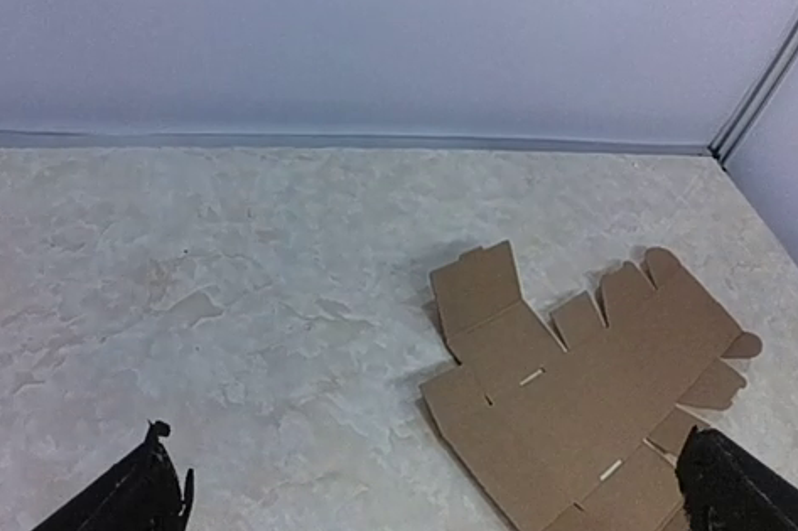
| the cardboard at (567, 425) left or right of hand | right |
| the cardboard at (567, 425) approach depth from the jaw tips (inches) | 10.1 |
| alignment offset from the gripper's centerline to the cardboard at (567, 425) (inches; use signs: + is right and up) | [4.7, -11.5] |
